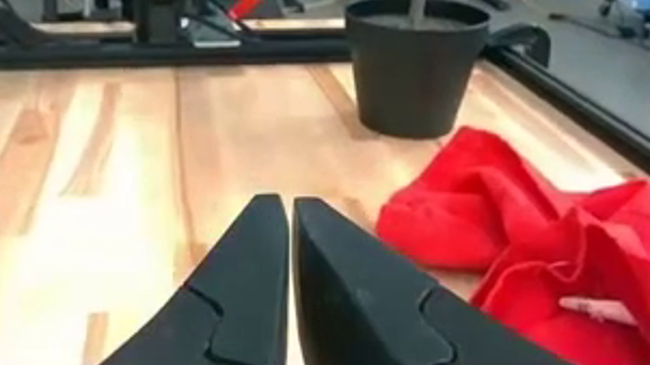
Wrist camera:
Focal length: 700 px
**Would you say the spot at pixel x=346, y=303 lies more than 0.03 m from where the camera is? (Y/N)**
Y

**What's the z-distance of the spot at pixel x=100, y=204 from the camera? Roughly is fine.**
0.47 m

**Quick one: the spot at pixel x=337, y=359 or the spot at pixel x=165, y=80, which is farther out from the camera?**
the spot at pixel x=165, y=80

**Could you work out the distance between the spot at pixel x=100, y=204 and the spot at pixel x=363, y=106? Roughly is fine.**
0.24 m

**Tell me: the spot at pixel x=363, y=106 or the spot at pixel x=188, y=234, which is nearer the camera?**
the spot at pixel x=188, y=234

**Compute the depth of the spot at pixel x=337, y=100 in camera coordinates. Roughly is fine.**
0.67 m

